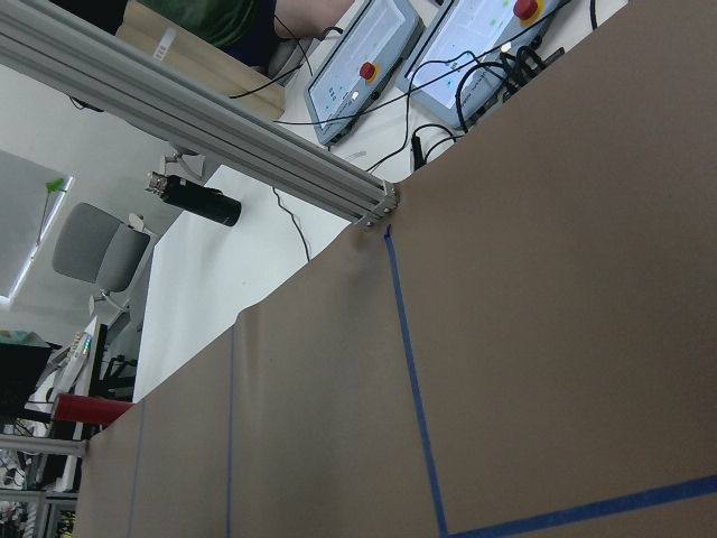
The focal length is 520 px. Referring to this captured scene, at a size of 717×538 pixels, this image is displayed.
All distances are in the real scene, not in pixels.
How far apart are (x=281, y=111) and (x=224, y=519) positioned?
926mm

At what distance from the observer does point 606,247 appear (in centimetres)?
42.4

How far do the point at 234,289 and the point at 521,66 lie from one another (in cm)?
82.0

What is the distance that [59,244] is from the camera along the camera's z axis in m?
2.820

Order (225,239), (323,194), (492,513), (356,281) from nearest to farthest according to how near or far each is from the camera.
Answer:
(492,513) < (323,194) < (356,281) < (225,239)

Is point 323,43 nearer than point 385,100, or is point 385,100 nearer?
point 385,100

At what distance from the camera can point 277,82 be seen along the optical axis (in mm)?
1386

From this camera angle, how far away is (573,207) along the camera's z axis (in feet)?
1.506

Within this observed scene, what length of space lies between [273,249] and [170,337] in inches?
20.39

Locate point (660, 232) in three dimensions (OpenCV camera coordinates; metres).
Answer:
(0.229, -0.026, 0.395)

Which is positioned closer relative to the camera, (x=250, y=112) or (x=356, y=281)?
(x=250, y=112)

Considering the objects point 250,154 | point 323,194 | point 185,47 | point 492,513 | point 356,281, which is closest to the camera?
point 492,513

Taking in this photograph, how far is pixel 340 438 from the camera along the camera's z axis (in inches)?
24.00

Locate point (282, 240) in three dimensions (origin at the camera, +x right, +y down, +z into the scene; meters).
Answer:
(-0.163, -0.057, 1.096)

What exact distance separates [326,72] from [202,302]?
0.653 metres

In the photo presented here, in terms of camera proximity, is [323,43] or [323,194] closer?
[323,194]

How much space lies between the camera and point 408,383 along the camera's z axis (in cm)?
55.0

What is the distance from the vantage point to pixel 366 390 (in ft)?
1.961

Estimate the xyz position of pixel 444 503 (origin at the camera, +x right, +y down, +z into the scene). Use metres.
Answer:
(0.077, 0.216, 0.473)

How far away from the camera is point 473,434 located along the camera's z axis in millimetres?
470

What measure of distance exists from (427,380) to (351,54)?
2.440ft

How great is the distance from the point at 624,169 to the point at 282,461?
1.742ft

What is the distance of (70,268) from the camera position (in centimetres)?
291.0
